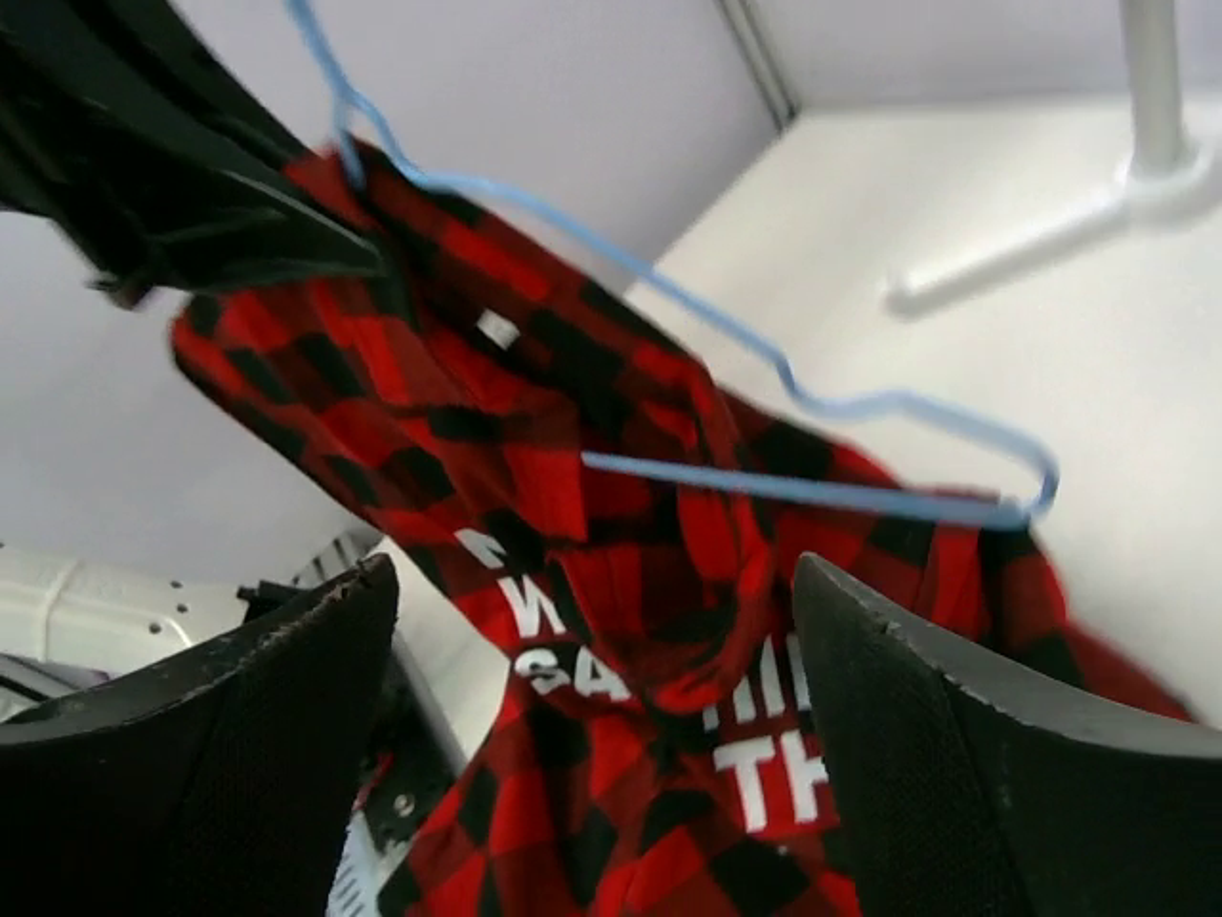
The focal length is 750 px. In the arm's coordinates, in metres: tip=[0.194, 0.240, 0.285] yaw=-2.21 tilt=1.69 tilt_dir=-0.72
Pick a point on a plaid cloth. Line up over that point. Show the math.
Plaid cloth: pixel (646, 778)
Spot straight below the gripper: below the picture
Offset right in the picture ≈ -0.135 m
Offset up in the picture ≈ 0.098 m
Picture right, in the arm's axes = (cos(yaw), sin(yaw)) = (cos(-2.21), sin(-2.21)) = (-0.597, -0.803)
Picture up, in the arm's axes = (-sin(yaw), cos(yaw)) = (0.803, -0.597)
Move = offset right · picture right + offset up · picture up = -0.135 · (-0.597, -0.803) + 0.098 · (0.803, -0.597) = (0.159, 0.050) m
Target = tip + move = (0.194, 0.240) + (0.159, 0.050) = (0.353, 0.290) m
Distance to move = √(0.159² + 0.050²) = 0.167 m
Already lined up (within 0.02 m)? 0.167 ≥ 0.02, so no
